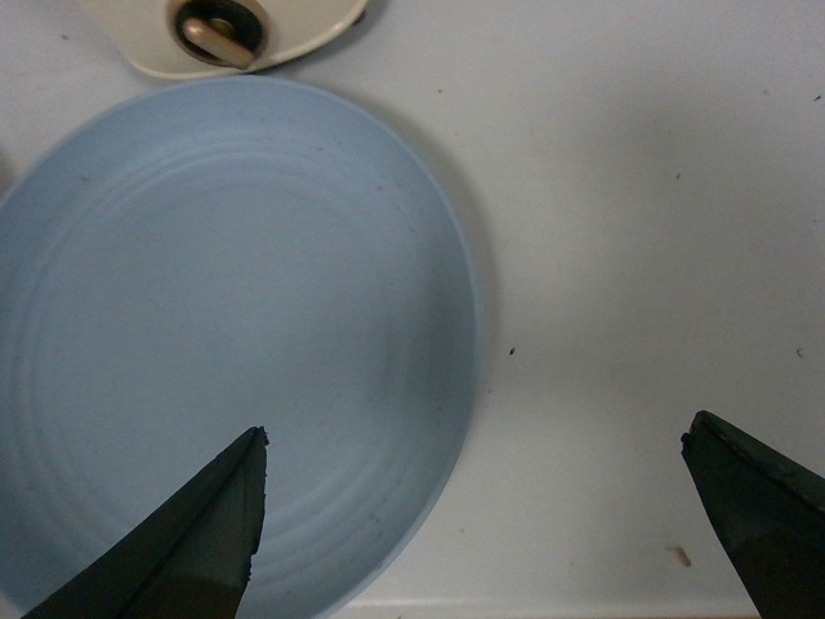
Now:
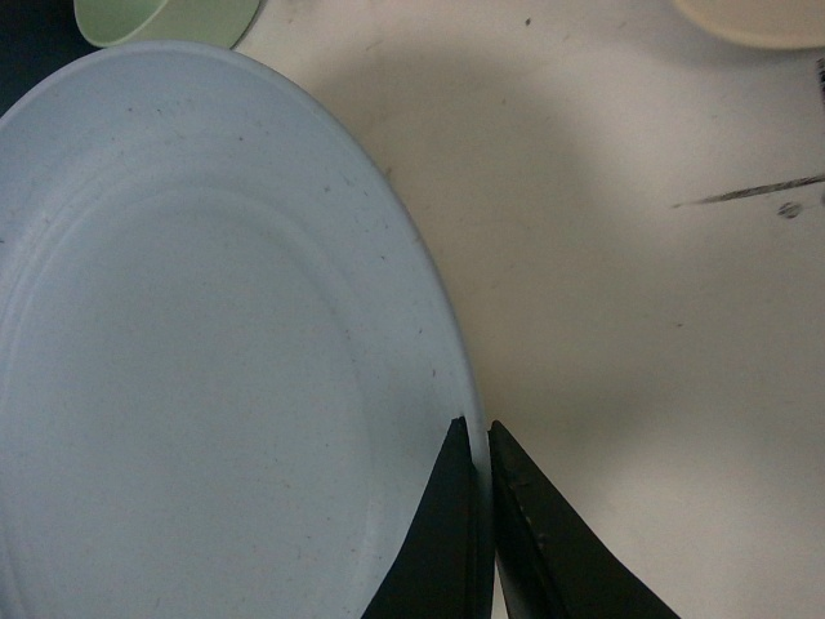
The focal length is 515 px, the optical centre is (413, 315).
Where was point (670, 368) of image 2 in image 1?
[100, 259]
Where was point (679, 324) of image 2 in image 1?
[110, 233]
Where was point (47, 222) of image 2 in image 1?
out of view
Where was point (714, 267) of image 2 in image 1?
[134, 201]
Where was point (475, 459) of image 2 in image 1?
on the gripper
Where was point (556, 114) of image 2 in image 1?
[72, 99]
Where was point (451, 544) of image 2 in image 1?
on the gripper
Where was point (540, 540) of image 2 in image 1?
on the gripper
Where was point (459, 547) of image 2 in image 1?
on the gripper
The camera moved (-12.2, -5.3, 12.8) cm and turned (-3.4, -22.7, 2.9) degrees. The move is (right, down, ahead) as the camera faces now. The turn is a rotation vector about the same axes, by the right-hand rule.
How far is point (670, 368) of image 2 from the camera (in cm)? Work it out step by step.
Same point in image 1: (100, 259)
Lens distortion: small
Without the rotation = (100, 259) rotated by (3.4, 22.7, -2.9) degrees = (331, 246)
Disparity in x = 331 - 670 = -339 px
Pixels from centre = 331 - 413 = -82 px
Depth = (focal length * move right - pixels from centre * move ahead) / disparity = (515 * (-12.2) - (-82) * 12.8) / (-339) = (-6283 - (-1049.6)) / (-339) = -5233.4 / (-339) = 15.4 cm
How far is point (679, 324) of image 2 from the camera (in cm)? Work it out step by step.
Same point in image 1: (110, 233)
Lens distortion: small
Without the rotation = (110, 233) rotated by (3.4, 22.7, -2.9) degrees = (337, 223)
Disparity in x = 337 - 679 = -342 px
Pixels from centre = 337 - 413 = -76 px
Depth = (focal length * move right - pixels from centre * move ahead) / disparity = (515 * (-12.2) - (-76) * 12.8) / (-342) = (-6283 - (-972.8)) / (-342) = -5310.2 / (-342) = 15.5 cm
